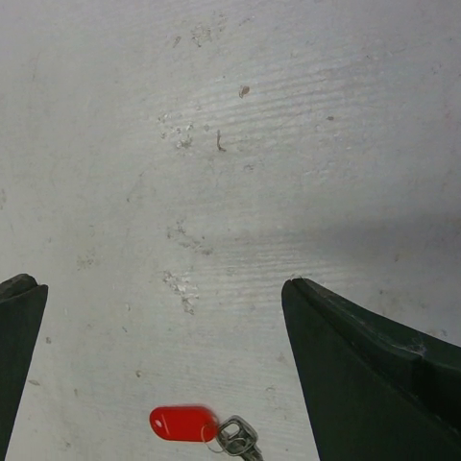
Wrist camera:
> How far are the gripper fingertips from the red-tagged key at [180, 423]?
154 millimeters
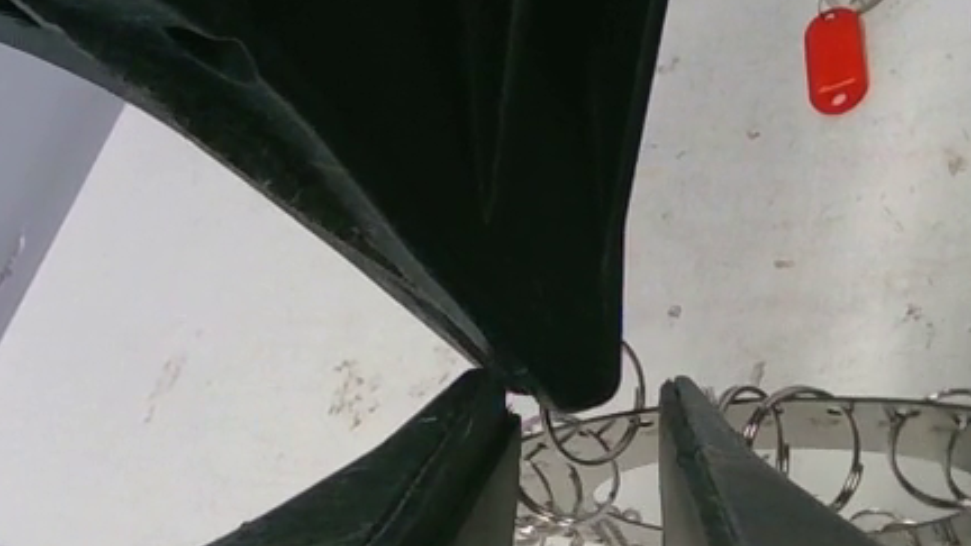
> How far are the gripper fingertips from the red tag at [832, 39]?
262 millimeters
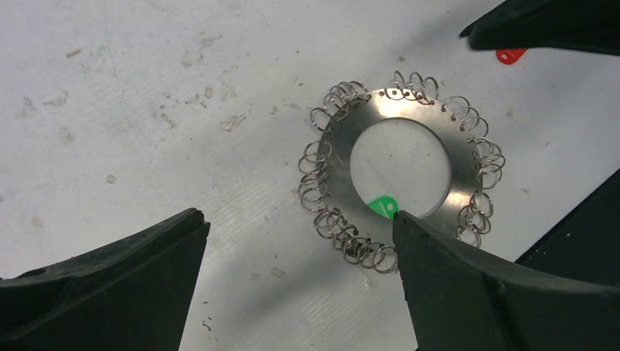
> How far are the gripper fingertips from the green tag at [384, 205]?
124 millimeters
